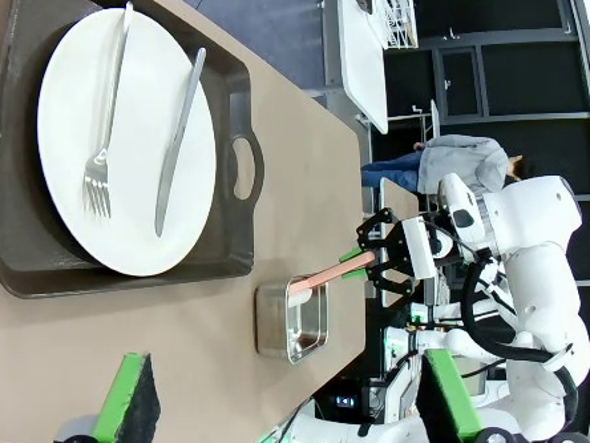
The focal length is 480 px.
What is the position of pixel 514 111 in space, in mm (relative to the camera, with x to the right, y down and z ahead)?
(2029, -1019, 4073)

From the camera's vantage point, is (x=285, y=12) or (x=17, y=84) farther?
(x=285, y=12)

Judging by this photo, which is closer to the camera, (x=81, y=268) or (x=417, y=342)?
(x=81, y=268)

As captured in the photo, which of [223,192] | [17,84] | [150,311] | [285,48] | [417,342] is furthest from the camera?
[285,48]

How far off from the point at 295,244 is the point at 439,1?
4408 mm

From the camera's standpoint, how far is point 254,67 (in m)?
0.728

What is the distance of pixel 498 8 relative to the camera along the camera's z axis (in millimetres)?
4128

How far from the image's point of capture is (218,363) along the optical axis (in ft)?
1.951

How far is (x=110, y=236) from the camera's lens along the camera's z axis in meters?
0.406

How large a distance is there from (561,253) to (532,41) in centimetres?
426.0

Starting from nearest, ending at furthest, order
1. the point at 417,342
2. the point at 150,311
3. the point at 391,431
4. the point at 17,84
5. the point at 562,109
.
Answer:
the point at 17,84 < the point at 150,311 < the point at 391,431 < the point at 417,342 < the point at 562,109

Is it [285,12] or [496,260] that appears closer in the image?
[496,260]

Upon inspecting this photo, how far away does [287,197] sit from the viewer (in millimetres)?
825

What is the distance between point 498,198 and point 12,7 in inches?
23.43

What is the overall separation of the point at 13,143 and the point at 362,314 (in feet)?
3.480

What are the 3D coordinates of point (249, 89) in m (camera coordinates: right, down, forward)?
(-0.061, -0.178, 0.637)

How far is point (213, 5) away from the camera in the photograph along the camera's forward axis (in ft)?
6.628

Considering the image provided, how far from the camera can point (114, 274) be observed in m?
0.423

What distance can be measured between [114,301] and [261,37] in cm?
229.9

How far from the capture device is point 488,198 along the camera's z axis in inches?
24.42

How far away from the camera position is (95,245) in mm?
381

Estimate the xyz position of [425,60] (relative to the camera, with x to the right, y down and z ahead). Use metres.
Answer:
(1.276, -1.562, 4.414)
